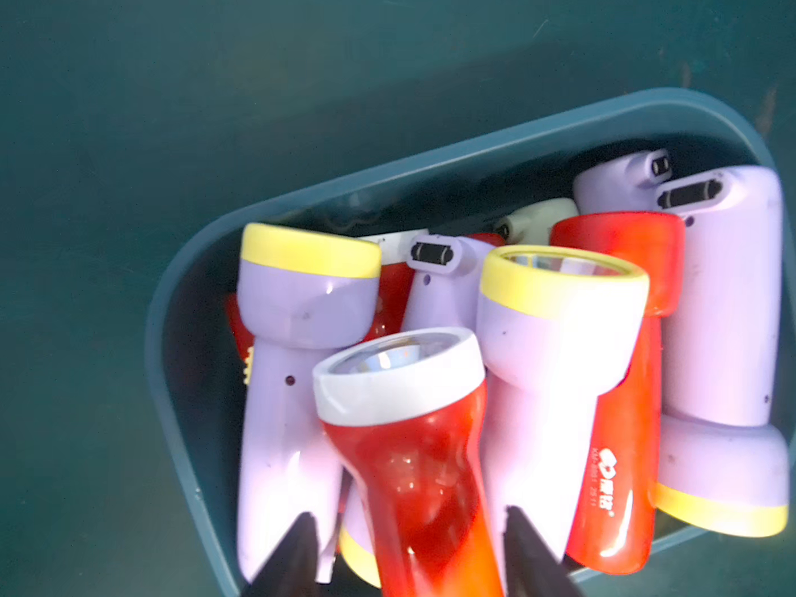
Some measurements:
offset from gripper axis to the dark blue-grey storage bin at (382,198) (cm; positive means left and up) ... (1.1, 4.9)
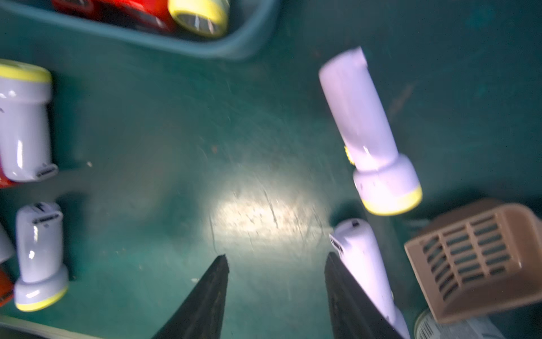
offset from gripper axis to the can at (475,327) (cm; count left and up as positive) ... (-18.2, -11.4)
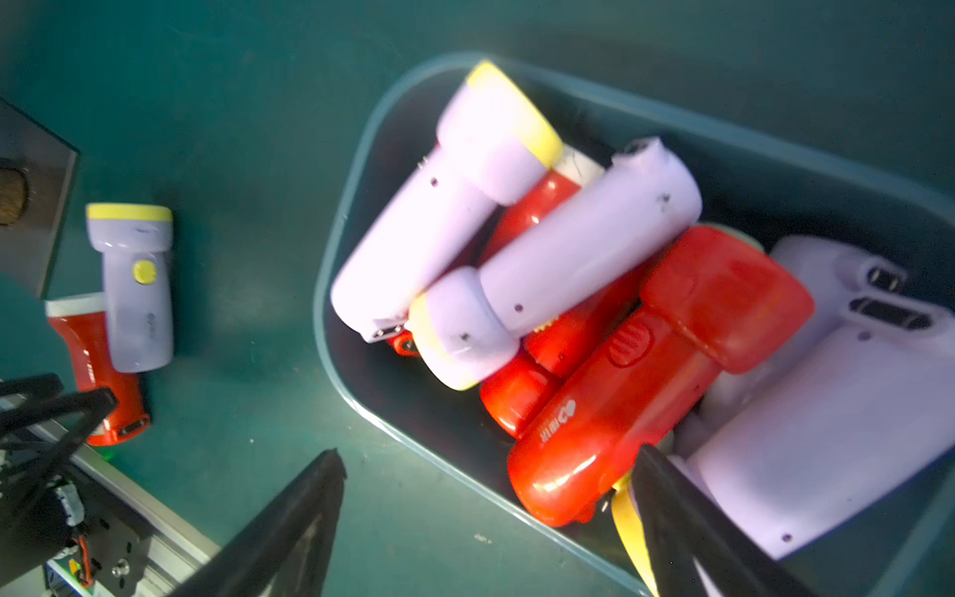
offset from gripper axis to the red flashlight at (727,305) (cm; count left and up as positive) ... (-7.8, 3.4)
